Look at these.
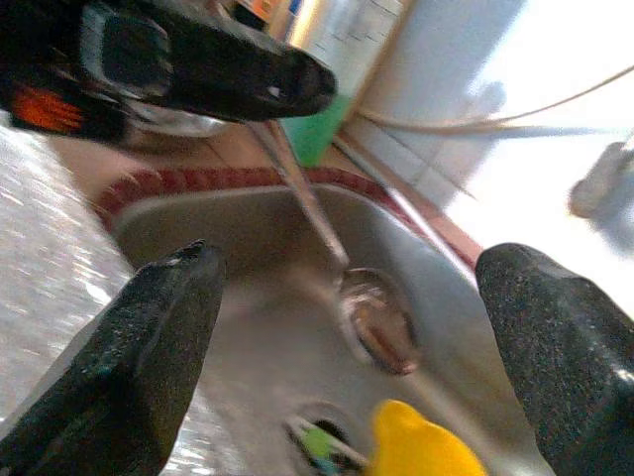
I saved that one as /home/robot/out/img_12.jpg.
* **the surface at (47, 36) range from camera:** 3 in.
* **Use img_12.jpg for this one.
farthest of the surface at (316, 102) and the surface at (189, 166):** The surface at (189, 166).
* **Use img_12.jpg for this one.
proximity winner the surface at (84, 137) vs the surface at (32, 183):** The surface at (84, 137).
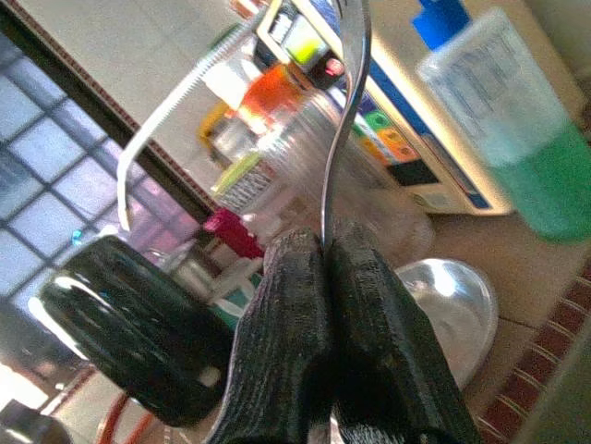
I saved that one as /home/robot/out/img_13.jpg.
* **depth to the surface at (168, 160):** 33 in.
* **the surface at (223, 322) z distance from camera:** 20 in.
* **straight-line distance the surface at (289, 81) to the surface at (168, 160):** 22 in.
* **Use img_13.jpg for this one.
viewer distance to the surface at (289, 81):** 14 in.
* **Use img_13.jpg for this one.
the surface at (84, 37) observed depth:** 31 in.
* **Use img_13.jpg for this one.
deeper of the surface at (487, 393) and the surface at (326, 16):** The surface at (326, 16).
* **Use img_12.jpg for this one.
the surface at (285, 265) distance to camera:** 18 in.
